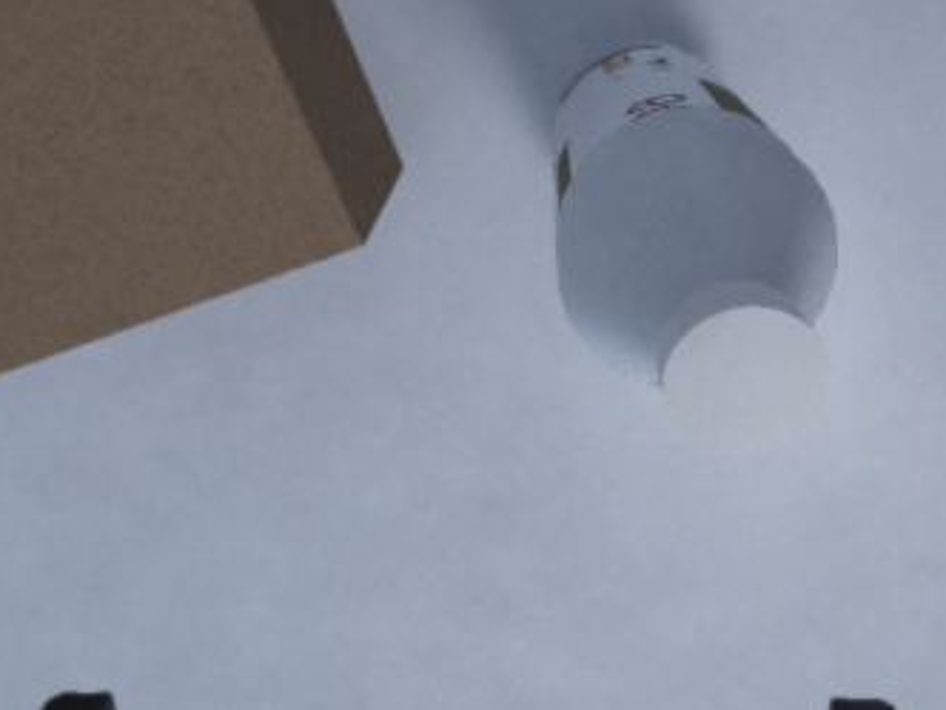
> Move the jaws to point at the bottle: how far each way?
a) right 0.040 m and up 0.036 m
b) left 0.040 m and up 0.036 m
c) right 0.040 m and down 0.036 m
d) left 0.040 m and down 0.036 m
a
> Distance from the jaw tips to the bottle along the approach axis?
a) 0.089 m
b) 0.182 m
a
> Gripper needs to go left or right to reach the box @ 66,61?
a) right
b) left
b
